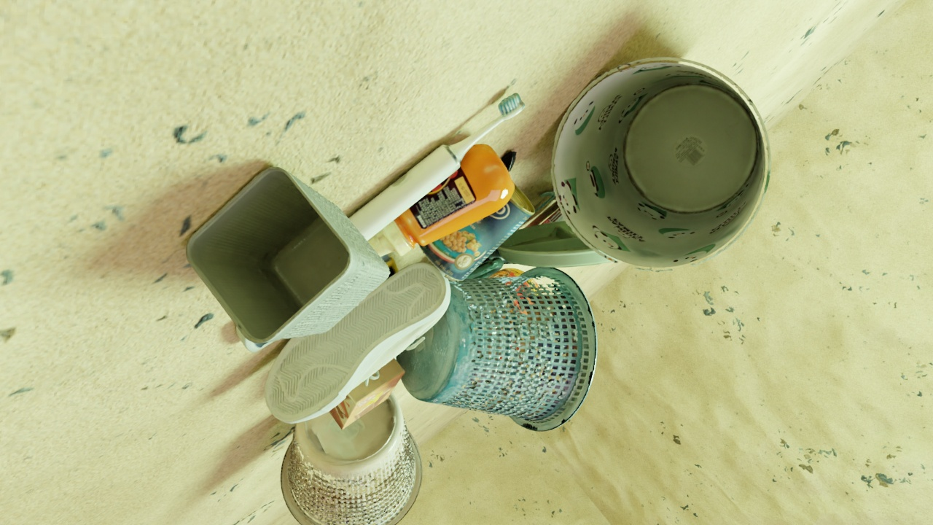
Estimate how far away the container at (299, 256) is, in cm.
48.5
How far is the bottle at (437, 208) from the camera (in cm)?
63.1
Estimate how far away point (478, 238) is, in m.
0.675
